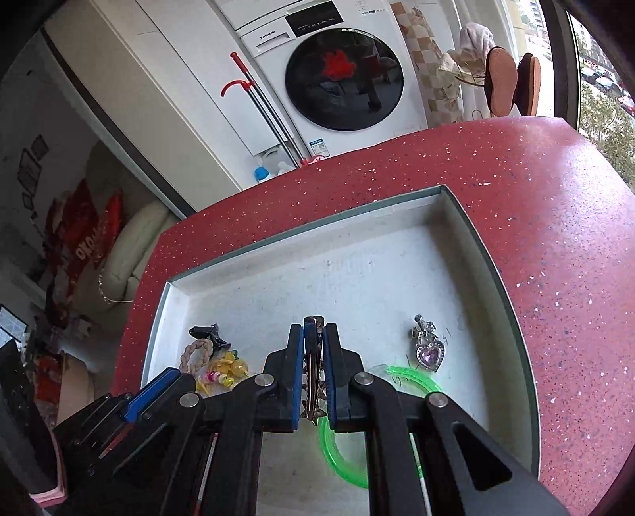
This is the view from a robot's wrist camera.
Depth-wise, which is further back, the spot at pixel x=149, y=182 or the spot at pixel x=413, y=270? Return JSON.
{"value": "spot at pixel x=149, y=182"}
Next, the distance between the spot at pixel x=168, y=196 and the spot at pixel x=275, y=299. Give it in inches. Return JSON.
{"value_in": 40.4}
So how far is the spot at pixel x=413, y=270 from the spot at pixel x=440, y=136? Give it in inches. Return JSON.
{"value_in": 7.9}
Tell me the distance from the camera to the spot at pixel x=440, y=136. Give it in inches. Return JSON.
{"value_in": 9.4}
